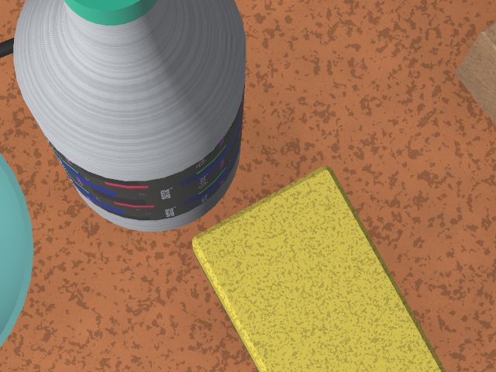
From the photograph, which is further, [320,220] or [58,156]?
[320,220]

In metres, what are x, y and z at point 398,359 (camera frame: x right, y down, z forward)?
(0.061, 0.070, 0.709)

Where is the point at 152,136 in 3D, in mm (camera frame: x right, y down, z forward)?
(-30, -16, 557)

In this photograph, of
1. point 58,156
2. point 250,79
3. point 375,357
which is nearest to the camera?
point 58,156

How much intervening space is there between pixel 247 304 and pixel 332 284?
0.035 metres

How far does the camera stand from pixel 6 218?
73.5 cm

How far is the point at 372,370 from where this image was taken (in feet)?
2.325

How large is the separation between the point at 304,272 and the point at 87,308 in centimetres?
9.9

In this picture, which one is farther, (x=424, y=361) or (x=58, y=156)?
(x=424, y=361)

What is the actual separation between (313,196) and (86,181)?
0.114 meters

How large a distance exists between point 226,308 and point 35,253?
9.1 cm

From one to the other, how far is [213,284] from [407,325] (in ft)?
0.265

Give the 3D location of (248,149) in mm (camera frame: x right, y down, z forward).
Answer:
(0, -16, 759)

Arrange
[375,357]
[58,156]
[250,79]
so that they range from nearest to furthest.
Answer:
[58,156]
[375,357]
[250,79]

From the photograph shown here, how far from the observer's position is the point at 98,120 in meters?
0.549

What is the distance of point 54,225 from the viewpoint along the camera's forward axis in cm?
75.4

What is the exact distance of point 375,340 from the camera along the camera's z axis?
71.0 cm

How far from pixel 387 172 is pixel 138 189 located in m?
0.167

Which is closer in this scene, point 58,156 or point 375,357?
point 58,156

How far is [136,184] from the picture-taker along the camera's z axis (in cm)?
61.2

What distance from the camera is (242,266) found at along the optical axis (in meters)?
0.714

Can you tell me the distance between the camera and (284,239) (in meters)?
0.716

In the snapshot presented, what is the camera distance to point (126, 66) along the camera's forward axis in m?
0.523
